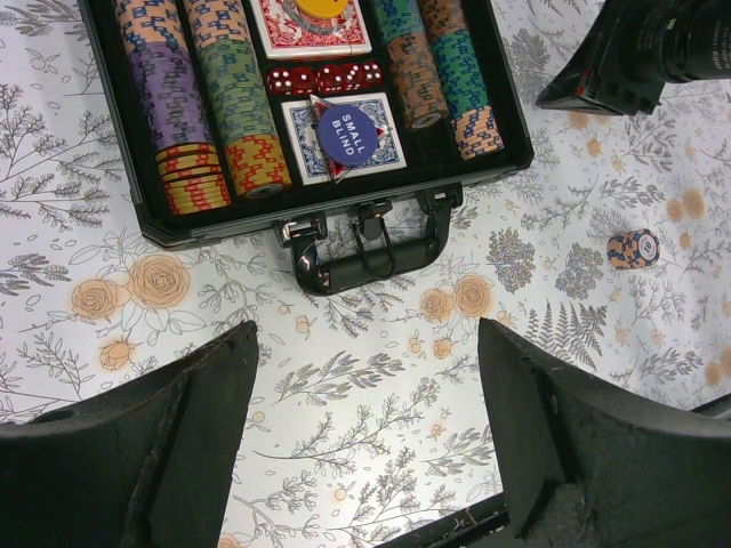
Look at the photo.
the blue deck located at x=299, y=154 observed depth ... 335 mm
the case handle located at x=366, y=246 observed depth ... 369 mm
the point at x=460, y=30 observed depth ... 382 mm
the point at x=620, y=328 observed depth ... 483 mm
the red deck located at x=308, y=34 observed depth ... 348 mm
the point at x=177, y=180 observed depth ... 283 mm
